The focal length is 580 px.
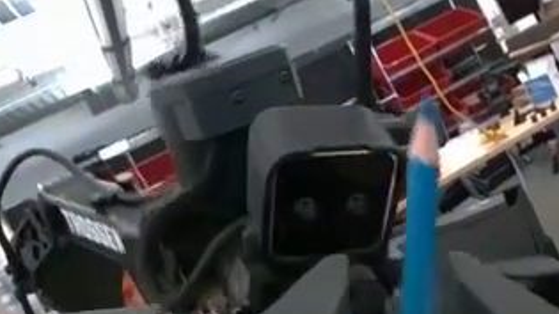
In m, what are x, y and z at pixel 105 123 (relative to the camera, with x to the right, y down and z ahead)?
(-1.452, -0.279, 5.041)

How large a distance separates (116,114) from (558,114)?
3.700 m

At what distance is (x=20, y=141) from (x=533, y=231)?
441.7 cm

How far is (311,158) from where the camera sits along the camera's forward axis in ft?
0.621

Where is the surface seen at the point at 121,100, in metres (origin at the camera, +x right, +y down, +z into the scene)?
(-1.319, -0.475, 5.047)

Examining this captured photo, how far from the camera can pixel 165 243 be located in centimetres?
28.4

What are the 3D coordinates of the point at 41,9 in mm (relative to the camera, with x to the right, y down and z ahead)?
(-1582, -985, 4065)

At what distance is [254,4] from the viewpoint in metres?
4.765

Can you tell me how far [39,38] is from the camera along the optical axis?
425.7 centimetres

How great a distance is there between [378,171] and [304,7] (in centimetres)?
480.9

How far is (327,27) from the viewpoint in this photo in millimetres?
4845

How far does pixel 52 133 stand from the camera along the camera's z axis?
5008 millimetres

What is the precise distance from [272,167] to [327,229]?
33mm

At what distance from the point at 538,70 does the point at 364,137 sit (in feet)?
9.196

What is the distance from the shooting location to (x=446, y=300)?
0.321 ft

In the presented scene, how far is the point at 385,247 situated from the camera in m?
0.214

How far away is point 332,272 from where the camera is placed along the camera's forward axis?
0.309 feet

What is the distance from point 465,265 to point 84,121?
5.214 m
